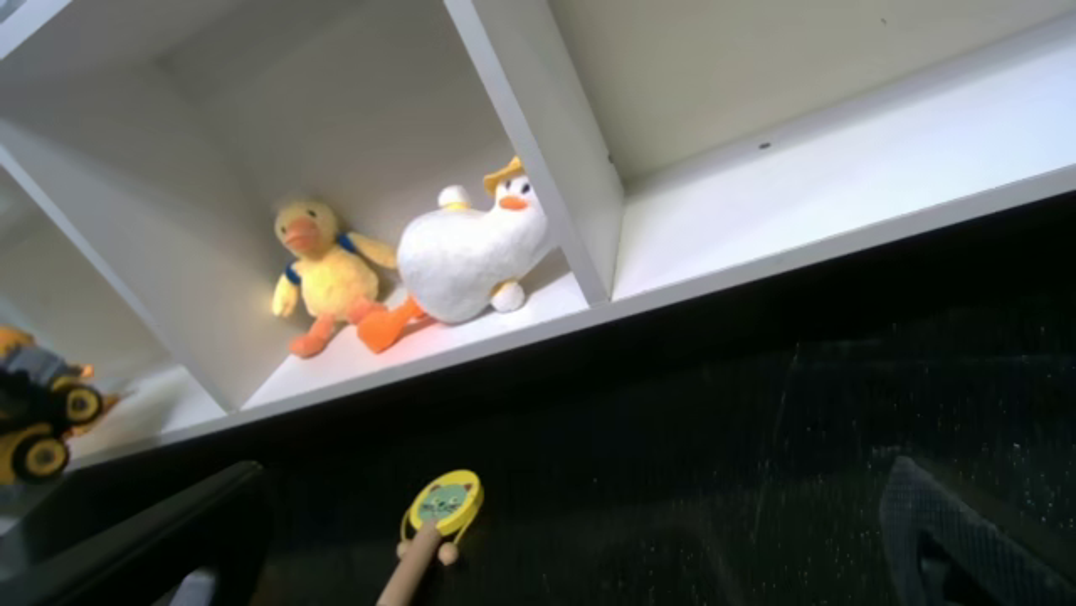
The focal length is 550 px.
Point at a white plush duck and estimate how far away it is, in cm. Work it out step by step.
Pixel: (468, 251)
Edge pixels: (425, 213), (470, 317)
Span in the image = sqrt((470 - 425)^2 + (317 - 213)^2) = 113 px
Actual span: about 7.4 cm
Distance = focal length * actual span / span in the image = 550 * 7.4 / 113 = 36.0 cm
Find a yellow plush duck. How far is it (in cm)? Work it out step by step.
Pixel: (330, 275)
Edge pixels: (280, 277), (376, 281)
Span in the image = sqrt((376 - 280)^2 + (281 - 277)^2) = 96 px
Actual span: about 8.4 cm
Distance = focal length * actual span / span in the image = 550 * 8.4 / 96 = 48.1 cm
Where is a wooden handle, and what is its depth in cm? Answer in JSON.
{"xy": [416, 561], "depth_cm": 31.6}
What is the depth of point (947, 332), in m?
0.303
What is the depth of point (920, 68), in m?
0.392
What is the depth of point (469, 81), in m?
0.416
